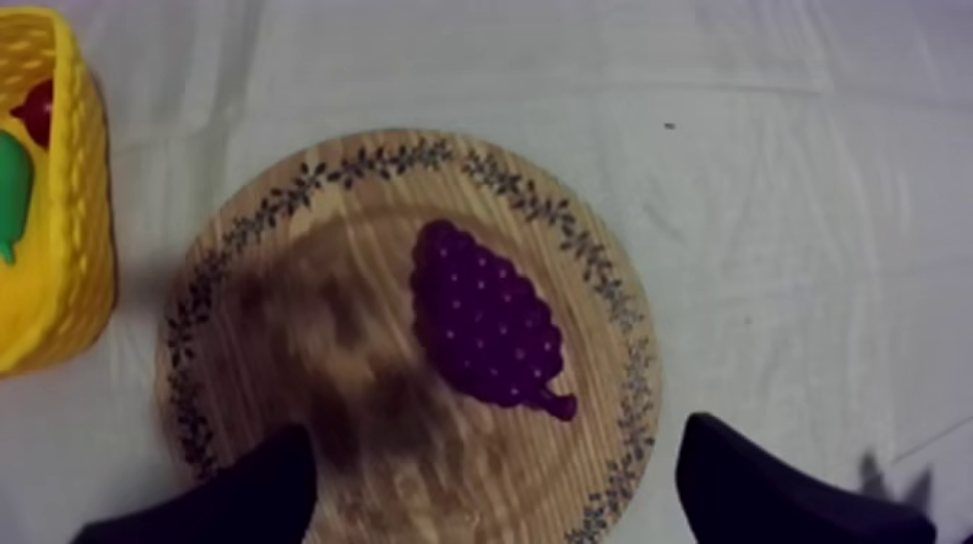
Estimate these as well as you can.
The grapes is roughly 84 millimetres across.
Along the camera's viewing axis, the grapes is 372 millimetres out.
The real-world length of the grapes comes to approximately 148 millimetres.
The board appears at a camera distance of 350 millimetres.
